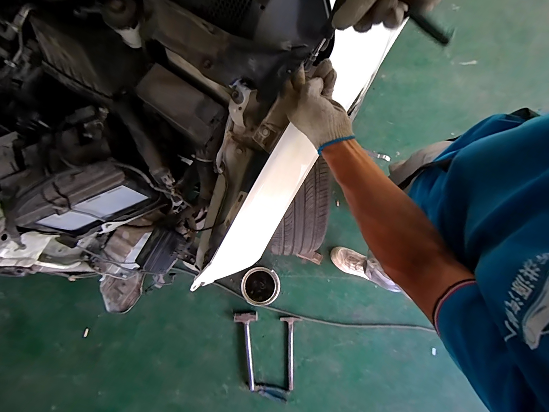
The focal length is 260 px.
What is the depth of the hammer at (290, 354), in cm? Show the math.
Opposite edges: (290, 316), (290, 391)
True span across the line of sight ~ 35.0 cm
Span in pixels = 391 - 316 = 75 px
Depth = focal length * true span / span in pixels = 260 * 35.0 / 75 = 121.3 cm
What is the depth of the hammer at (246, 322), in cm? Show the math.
Opposite edges: (251, 311), (251, 391)
True span across the line of sight ~ 37.4 cm
Span in pixels = 391 - 311 = 80 px
Depth = focal length * true span / span in pixels = 260 * 37.4 / 80 = 121.5 cm
